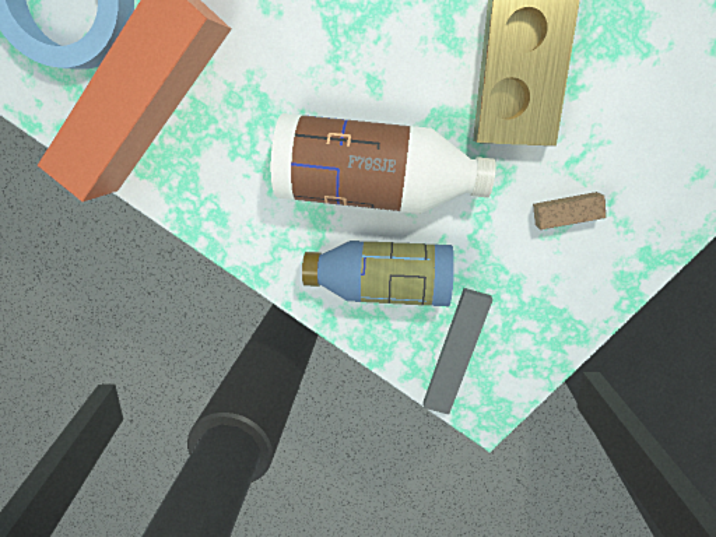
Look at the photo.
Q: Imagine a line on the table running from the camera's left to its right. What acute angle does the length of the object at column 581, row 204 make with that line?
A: 12 degrees.
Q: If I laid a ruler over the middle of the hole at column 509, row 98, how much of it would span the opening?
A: 1.2in.
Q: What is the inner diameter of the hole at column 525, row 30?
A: 1.2in.
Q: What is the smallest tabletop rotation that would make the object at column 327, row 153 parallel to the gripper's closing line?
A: 6 degrees.
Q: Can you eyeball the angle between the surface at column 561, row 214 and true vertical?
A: 90 degrees.
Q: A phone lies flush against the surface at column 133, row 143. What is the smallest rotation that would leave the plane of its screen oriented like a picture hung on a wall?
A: 0 degrees.
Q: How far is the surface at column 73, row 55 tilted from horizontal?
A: 0 degrees.
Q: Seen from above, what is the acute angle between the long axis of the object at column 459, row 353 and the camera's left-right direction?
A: 75 degrees.
